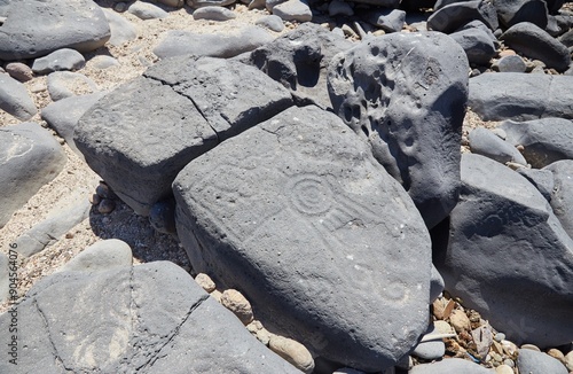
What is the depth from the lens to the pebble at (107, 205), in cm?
255.7
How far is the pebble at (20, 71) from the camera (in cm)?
326.0
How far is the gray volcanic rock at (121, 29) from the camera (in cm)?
379.1
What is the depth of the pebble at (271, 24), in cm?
405.1
